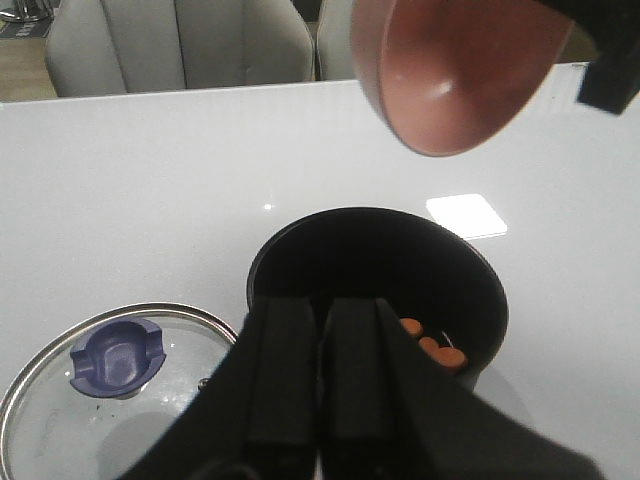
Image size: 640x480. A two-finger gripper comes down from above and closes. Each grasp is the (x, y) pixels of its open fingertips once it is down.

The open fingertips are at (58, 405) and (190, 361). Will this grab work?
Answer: Yes

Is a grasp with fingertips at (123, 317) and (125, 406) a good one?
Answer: No

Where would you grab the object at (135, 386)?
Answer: [[61, 409], [185, 355]]

